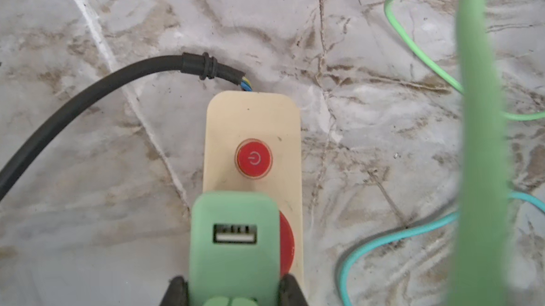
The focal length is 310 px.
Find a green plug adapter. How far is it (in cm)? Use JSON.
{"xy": [233, 239], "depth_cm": 9.2}
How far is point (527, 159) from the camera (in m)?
0.185
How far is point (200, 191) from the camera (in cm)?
16.3
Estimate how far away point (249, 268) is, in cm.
8.9
